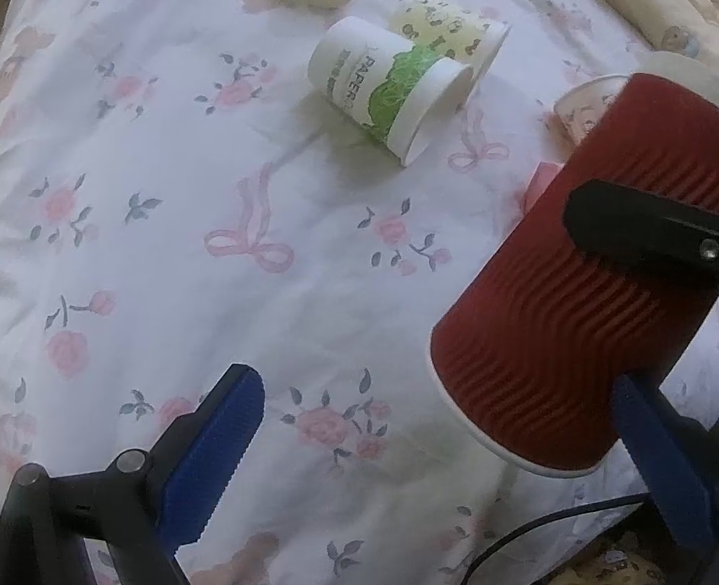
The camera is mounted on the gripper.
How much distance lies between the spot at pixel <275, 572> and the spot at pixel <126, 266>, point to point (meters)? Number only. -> 0.163
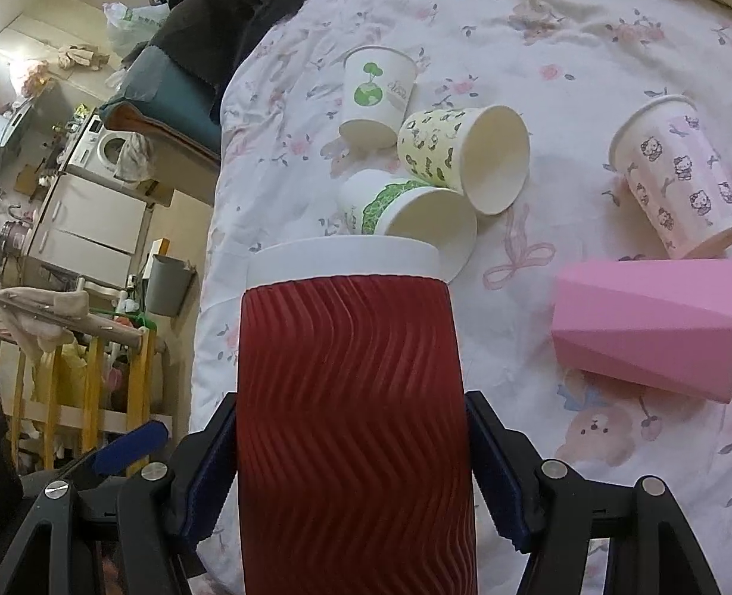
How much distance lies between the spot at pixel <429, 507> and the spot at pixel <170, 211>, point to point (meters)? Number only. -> 2.398
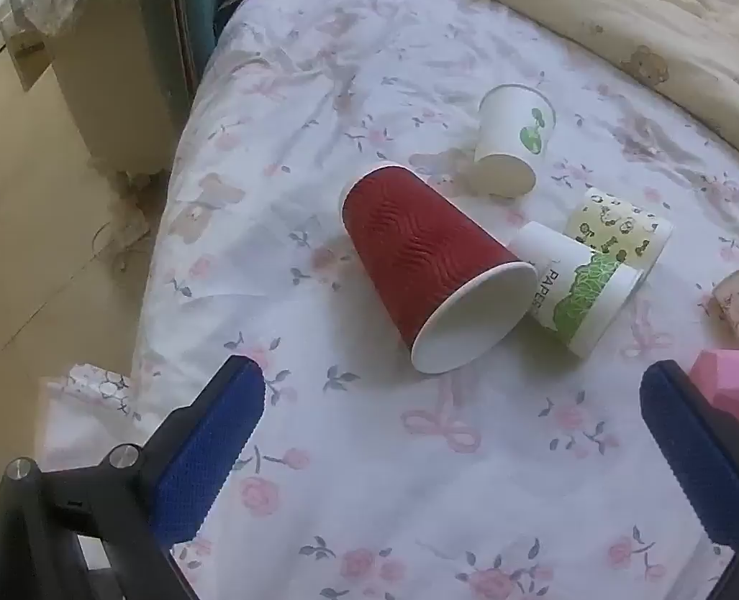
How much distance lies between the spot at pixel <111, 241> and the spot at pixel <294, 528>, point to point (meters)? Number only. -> 0.903
